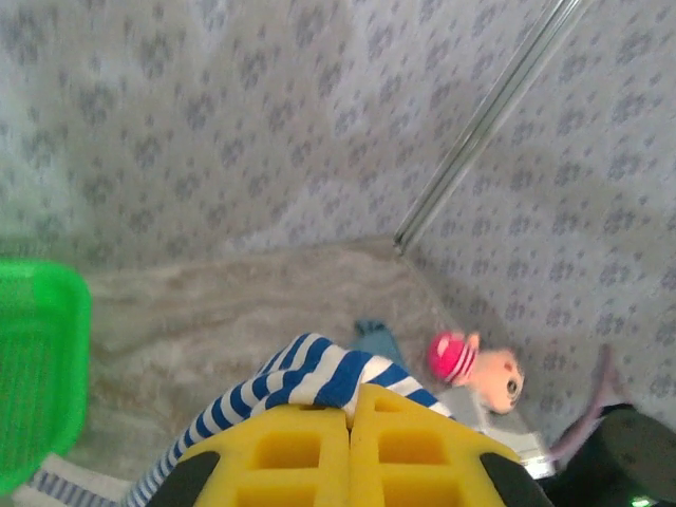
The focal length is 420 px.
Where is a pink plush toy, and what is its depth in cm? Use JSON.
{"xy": [491, 372], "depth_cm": 71.2}
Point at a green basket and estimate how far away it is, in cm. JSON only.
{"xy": [45, 301], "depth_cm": 53.5}
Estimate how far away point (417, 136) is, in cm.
77.7
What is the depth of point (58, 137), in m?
0.470
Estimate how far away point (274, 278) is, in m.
0.777
